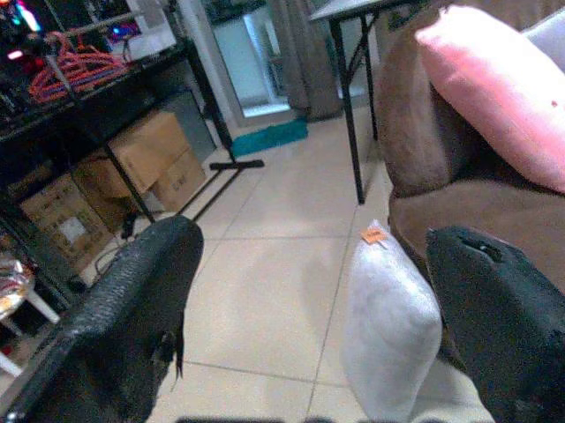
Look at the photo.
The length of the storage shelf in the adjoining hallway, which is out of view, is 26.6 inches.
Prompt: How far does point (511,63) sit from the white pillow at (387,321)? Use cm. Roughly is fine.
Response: 46 centimeters

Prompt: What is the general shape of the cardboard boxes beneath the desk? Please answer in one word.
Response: Rectangular

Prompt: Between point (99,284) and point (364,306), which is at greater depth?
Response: point (364,306)

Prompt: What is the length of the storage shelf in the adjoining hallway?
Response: The storage shelf in the adjoining hallway is 26.6 inches long.

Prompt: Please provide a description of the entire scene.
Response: The photograph shows an indoor room with a pale tiled floor, on which a soft white object with a small orange patch stands between two dark gripper fingers. A brown sofa with a pink pillow is on the right, and a dark desk with cardboard boxes beneath it is on the left. A teal mat lies on the floor in the background near a doorway and a curtain.

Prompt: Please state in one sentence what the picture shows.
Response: The picture shows a soft white object on a tiled floor between two dark gripper fingers, with a brown sofa on one side and a desk on the other.

